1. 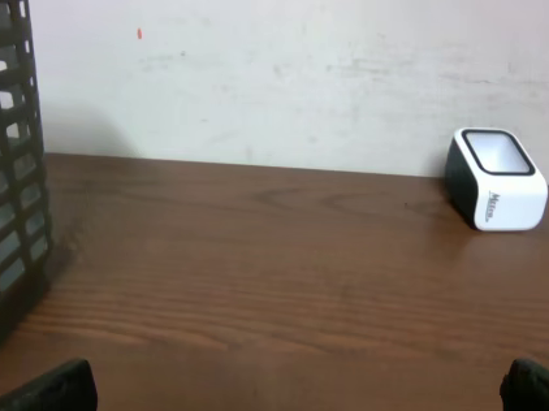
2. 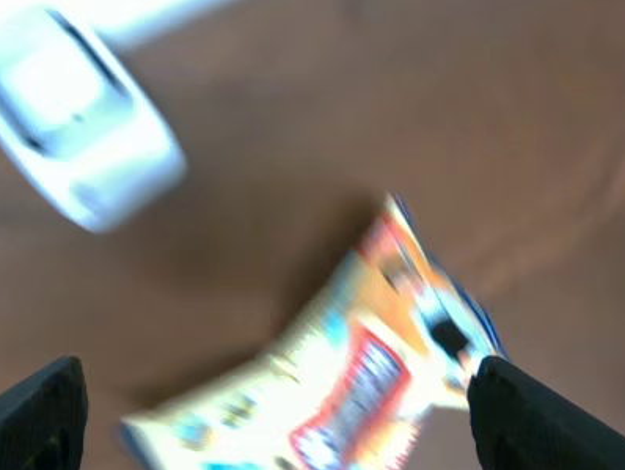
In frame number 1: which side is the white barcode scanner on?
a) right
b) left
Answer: a
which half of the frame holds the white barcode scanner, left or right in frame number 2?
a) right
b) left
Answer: b
